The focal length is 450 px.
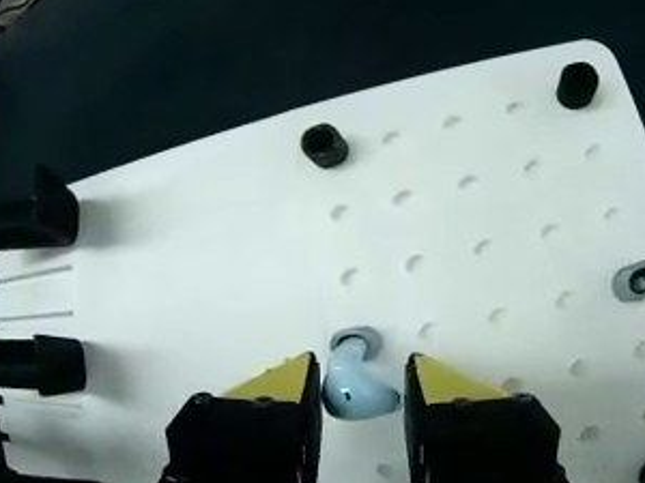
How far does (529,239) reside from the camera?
11.9 centimetres

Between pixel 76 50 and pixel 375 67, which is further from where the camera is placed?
pixel 76 50

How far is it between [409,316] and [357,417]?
39 millimetres

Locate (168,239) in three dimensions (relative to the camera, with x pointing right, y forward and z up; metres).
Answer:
(-0.056, 0.159, 0.000)

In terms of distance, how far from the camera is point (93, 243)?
0.566ft

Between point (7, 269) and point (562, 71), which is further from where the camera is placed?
point (7, 269)

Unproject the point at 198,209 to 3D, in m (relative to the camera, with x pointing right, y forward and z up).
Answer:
(-0.044, 0.157, 0.011)

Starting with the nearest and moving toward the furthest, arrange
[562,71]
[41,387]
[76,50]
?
[562,71] < [41,387] < [76,50]

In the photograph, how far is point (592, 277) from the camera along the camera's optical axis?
4.37 inches

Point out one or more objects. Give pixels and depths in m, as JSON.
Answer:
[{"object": "light-blue earbud", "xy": [355, 391], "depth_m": 0.096}, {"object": "board", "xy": [484, 205], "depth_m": 0.125}]

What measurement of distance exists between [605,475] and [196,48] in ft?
0.732

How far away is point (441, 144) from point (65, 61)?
22.2 centimetres

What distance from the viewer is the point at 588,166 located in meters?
0.116

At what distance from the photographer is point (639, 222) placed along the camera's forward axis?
10.8 centimetres

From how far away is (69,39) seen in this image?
22.5cm

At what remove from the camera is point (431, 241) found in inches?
5.05

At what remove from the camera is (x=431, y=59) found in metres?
0.146

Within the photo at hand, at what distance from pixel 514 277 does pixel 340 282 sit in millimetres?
51
